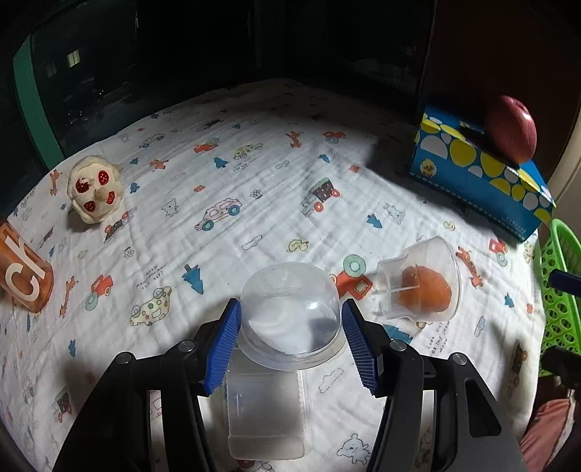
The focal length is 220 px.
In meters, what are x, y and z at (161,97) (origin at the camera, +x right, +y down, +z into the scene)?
(-0.293, -0.341, 0.360)

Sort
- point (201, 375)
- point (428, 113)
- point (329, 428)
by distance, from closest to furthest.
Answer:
point (201, 375)
point (329, 428)
point (428, 113)

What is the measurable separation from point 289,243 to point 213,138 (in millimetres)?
243

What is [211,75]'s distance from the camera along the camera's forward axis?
418 mm

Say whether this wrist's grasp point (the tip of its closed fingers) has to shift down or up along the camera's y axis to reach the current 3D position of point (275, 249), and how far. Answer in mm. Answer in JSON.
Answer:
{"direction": "up", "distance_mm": 33}

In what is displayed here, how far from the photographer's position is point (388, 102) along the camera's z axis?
437mm

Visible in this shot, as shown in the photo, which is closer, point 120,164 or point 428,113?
point 428,113

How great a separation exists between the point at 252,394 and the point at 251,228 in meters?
0.143

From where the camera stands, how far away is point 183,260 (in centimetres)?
18.7

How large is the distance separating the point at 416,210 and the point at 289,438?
0.244m

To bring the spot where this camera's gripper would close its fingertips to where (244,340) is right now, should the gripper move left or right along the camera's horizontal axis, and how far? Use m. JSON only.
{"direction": "left", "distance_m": 0.023}

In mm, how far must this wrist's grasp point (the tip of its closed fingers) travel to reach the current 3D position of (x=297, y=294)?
20

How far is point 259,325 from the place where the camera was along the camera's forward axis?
0.335 ft

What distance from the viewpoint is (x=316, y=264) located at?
0.185 m

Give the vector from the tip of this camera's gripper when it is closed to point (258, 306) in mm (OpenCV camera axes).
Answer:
(-15, -6, -25)

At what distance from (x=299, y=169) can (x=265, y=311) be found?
202mm

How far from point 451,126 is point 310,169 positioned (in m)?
0.194

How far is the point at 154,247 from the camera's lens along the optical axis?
195 mm

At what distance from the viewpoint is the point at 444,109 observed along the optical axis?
0.234 m

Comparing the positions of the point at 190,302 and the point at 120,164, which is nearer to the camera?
the point at 190,302

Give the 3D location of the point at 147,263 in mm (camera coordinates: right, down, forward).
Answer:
(-137, 16, 184)

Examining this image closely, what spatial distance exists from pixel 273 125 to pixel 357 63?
0.333 meters

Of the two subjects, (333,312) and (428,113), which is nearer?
(333,312)

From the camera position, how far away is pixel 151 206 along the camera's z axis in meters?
0.229

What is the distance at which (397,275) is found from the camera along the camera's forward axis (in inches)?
5.18

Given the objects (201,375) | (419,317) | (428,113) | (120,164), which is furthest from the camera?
(120,164)

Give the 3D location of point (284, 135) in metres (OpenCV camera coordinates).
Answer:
(-0.009, -0.172, 0.314)
